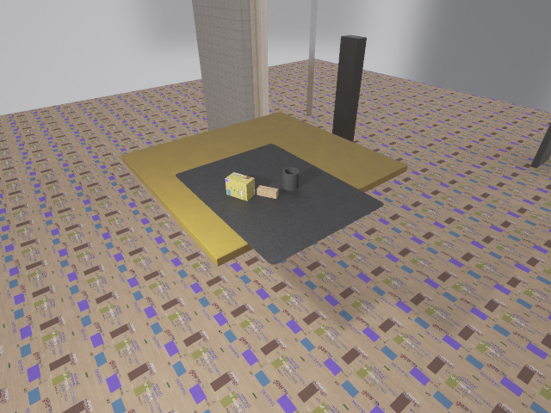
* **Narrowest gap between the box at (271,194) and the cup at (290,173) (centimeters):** 4.0
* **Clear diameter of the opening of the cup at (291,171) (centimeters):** 4.4
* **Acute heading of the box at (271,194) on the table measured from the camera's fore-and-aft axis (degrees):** 69
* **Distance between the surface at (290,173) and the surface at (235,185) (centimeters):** 19.6
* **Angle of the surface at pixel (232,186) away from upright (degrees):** 1
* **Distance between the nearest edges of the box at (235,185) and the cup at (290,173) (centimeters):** 9.9
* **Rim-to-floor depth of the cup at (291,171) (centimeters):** 5.7
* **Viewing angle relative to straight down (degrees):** 56
